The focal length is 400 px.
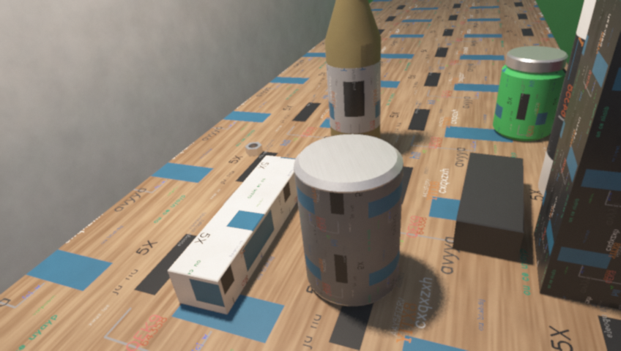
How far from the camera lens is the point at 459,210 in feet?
1.10

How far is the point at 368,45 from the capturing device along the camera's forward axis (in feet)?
1.34

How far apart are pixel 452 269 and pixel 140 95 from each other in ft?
2.13

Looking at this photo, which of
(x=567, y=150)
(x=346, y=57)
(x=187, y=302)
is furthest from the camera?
(x=346, y=57)

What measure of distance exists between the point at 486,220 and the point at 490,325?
0.08 meters

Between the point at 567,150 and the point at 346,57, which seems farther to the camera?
the point at 346,57

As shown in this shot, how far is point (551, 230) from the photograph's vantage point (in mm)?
284

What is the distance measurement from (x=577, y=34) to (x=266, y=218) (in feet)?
0.98

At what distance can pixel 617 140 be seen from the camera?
22.4cm

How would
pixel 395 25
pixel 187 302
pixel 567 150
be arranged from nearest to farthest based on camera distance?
pixel 567 150 → pixel 187 302 → pixel 395 25

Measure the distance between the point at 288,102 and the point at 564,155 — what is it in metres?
0.46

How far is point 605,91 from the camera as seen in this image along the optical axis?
0.701ft

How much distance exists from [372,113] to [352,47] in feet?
0.26

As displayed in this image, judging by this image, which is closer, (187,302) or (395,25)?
(187,302)

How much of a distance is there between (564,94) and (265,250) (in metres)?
0.29

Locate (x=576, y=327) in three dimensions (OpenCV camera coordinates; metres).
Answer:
(0.179, 0.102, 0.270)

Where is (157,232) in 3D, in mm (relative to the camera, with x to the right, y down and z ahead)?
(-151, 57, 397)

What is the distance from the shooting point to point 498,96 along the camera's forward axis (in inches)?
19.45

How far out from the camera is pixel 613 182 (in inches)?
9.29

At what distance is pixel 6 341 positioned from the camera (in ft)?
0.98

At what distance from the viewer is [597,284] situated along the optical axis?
27.5cm

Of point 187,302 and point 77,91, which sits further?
point 77,91

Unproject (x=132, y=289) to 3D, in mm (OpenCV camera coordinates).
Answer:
(-148, 95, 335)
